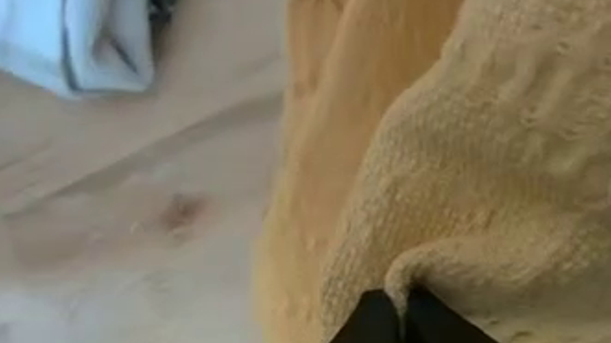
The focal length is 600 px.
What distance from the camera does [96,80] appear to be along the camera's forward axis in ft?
0.763

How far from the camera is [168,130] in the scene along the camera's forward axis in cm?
24.3

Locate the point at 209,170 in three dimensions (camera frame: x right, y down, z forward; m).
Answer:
(-0.037, 0.000, 0.235)

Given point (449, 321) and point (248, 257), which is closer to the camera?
point (449, 321)

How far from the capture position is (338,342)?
0.081m

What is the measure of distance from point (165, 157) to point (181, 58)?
40 mm

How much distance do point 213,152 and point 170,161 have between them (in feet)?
0.063

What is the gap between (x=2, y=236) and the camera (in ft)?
0.870

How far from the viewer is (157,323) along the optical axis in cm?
23.4

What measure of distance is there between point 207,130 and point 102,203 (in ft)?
0.183

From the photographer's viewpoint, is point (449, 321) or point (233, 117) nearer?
point (449, 321)

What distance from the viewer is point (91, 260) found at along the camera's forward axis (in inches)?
9.76

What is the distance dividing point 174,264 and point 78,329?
53 millimetres

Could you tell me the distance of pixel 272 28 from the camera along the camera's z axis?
232 millimetres

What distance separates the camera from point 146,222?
241mm

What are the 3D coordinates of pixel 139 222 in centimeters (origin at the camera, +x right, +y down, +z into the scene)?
(-6.7, 2.1, 24.3)

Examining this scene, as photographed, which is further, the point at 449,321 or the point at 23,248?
the point at 23,248
